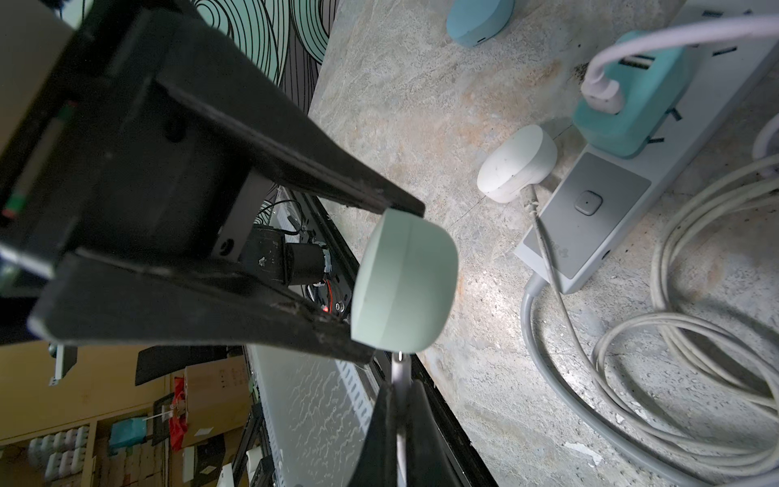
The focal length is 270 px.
The white case at [516, 169] — how wide is it in reality?
Options: 5 cm | 4 cm
4 cm

How far apart are the blue case at [480, 20] and the worktop at [421, 106] in real space, point to point?
Options: 5 cm | 10 cm
10 cm

Depth estimate for the white case at [516, 169], please.
Options: 97 cm | 34 cm | 57 cm | 20 cm
20 cm

Which is the more faraway one, the charging plug at [399, 370] or the blue case at [480, 20]?
Options: the blue case | the charging plug
the blue case

Work out how far the pale green headset case at [405, 286] is from the charging plug at [399, 370].
Options: 5 cm | 2 cm | 1 cm | 3 cm
3 cm

Which one is closer to the lens, the pale green headset case at [405, 286] or the worktop at [421, 106], in this image?
Options: the pale green headset case | the worktop
the pale green headset case

